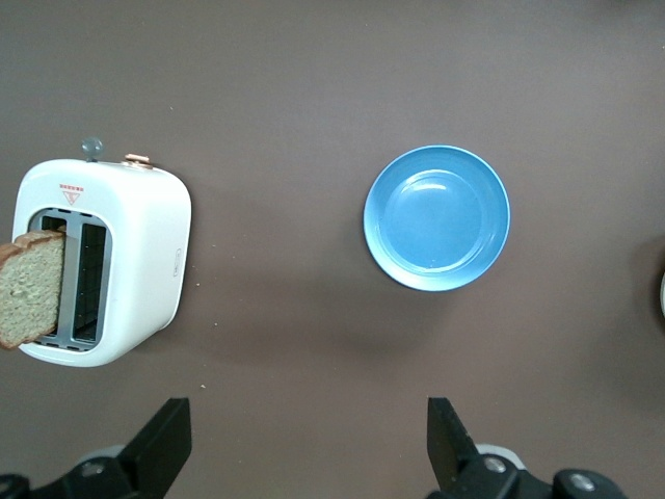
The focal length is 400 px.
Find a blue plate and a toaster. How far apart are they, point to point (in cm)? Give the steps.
Blue plate: at (436, 217), depth ≈ 56.2 cm
Toaster: at (126, 261), depth ≈ 41.9 cm
Difference across the image ≈ 36.5 cm
Depth difference = 56.2 − 41.9 = 14.3 cm
Total distance = √(difference across the image² + depth difference²) = √(36.5² + 14.3²) = 39.2 cm
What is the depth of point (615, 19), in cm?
53.0
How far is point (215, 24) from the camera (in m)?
0.54
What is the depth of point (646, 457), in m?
0.62
